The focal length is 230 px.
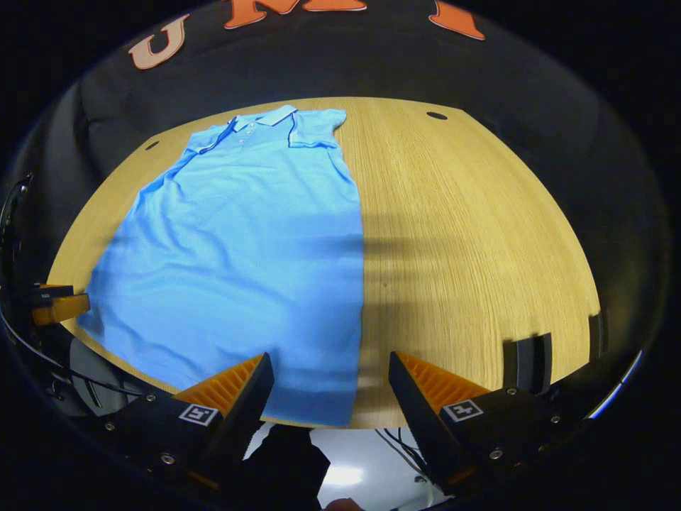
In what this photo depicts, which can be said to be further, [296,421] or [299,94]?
[299,94]

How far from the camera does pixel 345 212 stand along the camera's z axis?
0.23 metres

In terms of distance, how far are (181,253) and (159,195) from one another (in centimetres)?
15.3

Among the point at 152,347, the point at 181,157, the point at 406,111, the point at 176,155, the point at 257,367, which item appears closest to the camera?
the point at 257,367

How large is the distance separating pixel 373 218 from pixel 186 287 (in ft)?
0.66

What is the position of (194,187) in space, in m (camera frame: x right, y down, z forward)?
(-0.208, -0.115, 0.265)

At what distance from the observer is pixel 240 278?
0.616 feet

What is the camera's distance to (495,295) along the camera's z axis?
0.18m

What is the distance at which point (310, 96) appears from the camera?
0.49 meters

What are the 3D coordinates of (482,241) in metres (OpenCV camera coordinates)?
(0.154, -0.018, 0.214)

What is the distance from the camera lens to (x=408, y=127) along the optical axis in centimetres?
36.5

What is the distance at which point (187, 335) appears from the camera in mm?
155

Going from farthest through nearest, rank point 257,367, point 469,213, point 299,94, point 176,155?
1. point 299,94
2. point 176,155
3. point 469,213
4. point 257,367

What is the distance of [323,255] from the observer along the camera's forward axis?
20.2 cm

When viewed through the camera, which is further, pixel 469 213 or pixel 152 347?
pixel 469 213

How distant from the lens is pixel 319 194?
247mm

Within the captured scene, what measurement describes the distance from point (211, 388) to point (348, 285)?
0.444ft

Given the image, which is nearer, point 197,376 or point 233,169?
point 197,376

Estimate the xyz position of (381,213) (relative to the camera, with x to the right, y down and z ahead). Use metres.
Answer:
(0.044, -0.050, 0.234)

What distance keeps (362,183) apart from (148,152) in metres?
0.62

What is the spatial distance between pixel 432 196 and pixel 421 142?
0.529ft

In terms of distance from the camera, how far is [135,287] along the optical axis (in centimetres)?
17.6

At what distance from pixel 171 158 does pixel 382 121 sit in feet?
1.48
